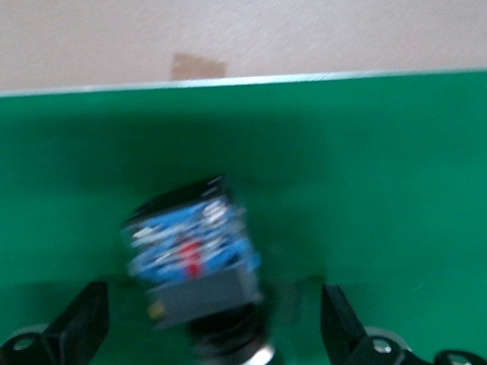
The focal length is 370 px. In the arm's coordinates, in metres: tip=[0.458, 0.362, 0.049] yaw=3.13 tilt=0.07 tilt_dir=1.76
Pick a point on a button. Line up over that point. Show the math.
Button: pixel (194, 257)
Going straight down, the gripper lands at: (218, 293)
Offset right in the image ≈ -0.006 m
Offset up in the image ≈ 0.033 m
Image right, in the arm's axes = (cos(yaw), sin(yaw)) = (cos(3.13), sin(3.13)) = (-1.000, 0.012)
Image up, in the arm's axes = (-sin(yaw), cos(yaw)) = (-0.012, -1.000)
Move = offset right × image right + offset up × image up = -0.006 × (-1.000, 0.012) + 0.033 × (-0.012, -1.000) = (0.006, -0.033) m
Goal = tip + move = (0.458, 0.362) + (0.006, -0.033) = (0.464, 0.329) m
Distance to move = √(0.006² + (-0.033)²) = 0.034 m
Already lined up (within 0.02 m)? 0.034 ≥ 0.02, so no
